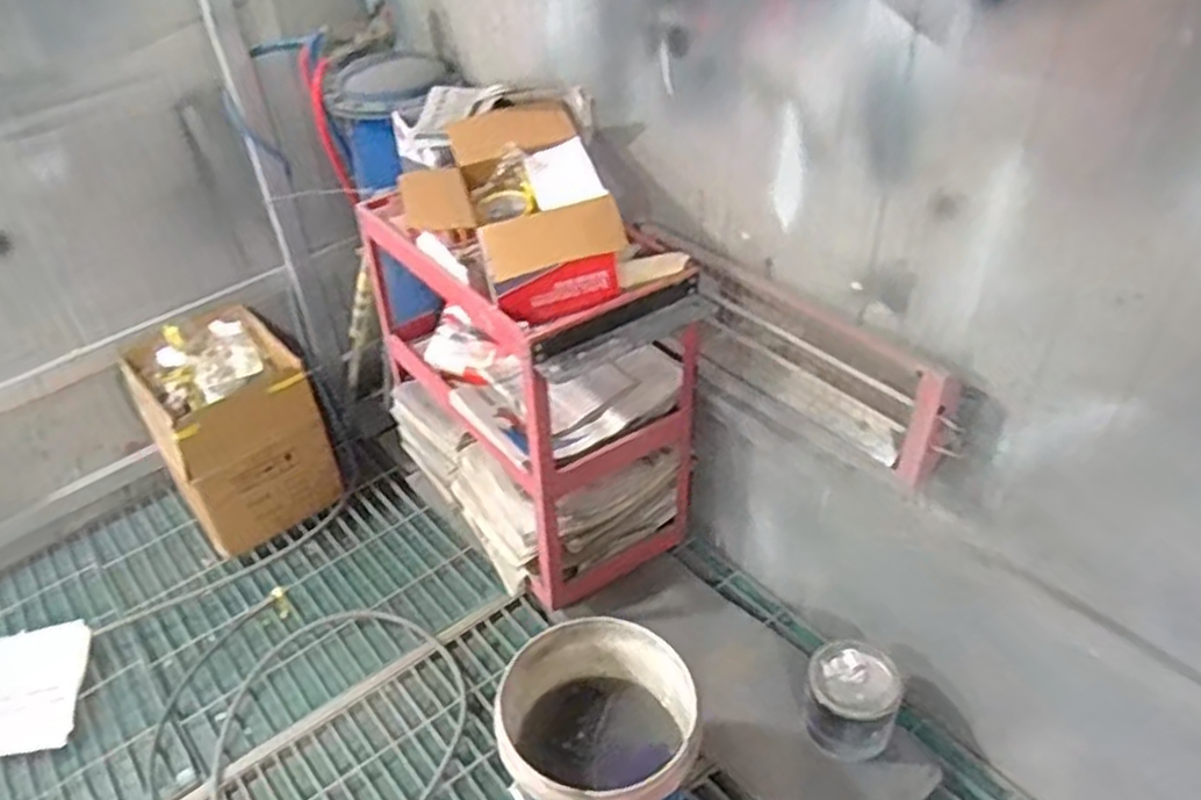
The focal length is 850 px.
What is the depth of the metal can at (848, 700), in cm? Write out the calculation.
Endpoints: (853, 640), (853, 761)
Real span: about 21.8 cm
Span in pixels = 761 - 640 = 121 px
Distance from the camera = focal length * real span / span in pixels = 850 * 21.8 / 121 = 153.1 cm
